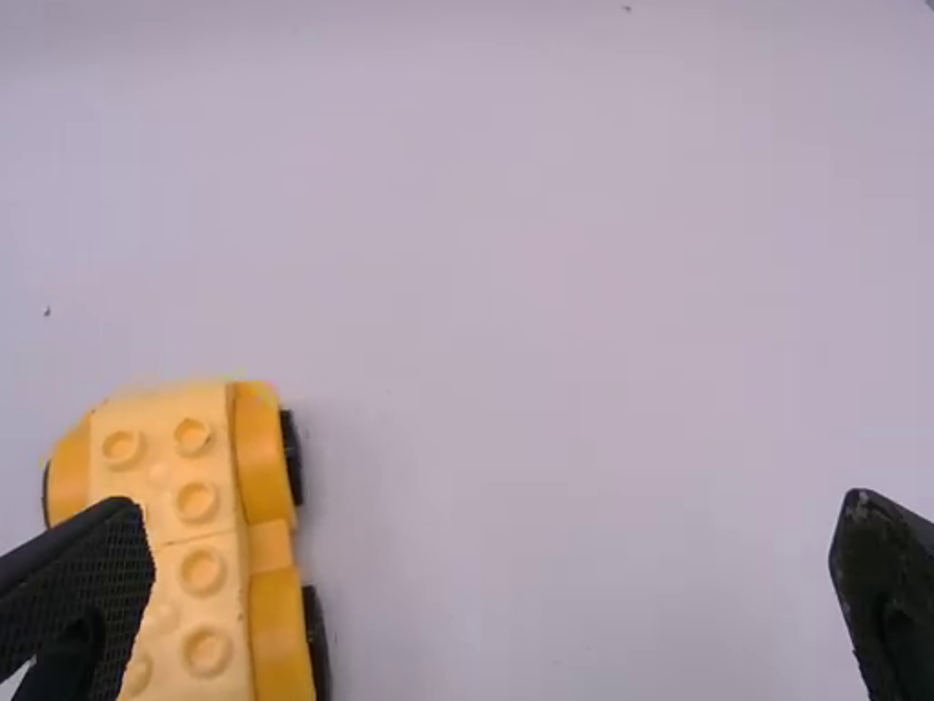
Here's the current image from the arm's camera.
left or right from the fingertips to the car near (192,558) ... left
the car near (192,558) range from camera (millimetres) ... 155
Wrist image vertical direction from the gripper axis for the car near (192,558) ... down
